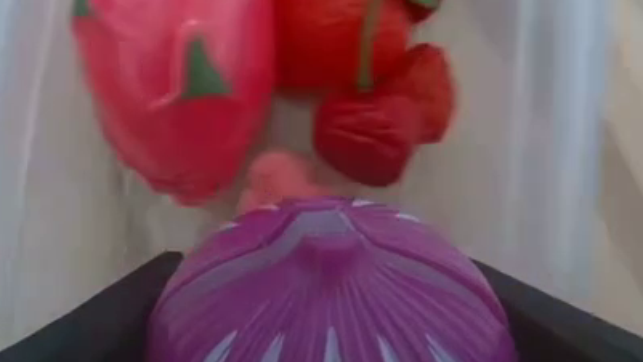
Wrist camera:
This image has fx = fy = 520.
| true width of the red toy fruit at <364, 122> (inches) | 0.9 |
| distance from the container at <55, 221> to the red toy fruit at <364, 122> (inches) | 3.7 |
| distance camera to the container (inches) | 6.0 |
